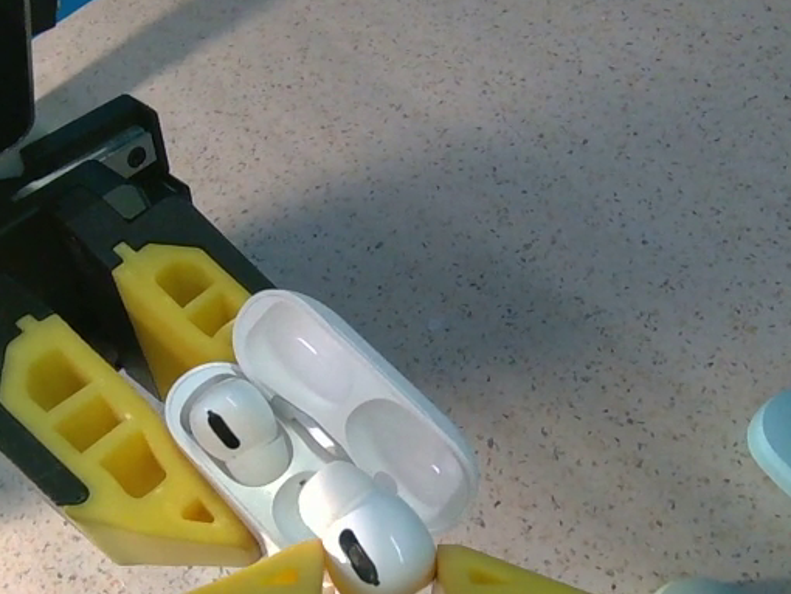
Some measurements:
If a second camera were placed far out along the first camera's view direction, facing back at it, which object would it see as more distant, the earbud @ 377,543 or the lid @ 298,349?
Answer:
the earbud
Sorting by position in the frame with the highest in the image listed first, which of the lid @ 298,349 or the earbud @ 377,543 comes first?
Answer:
the lid
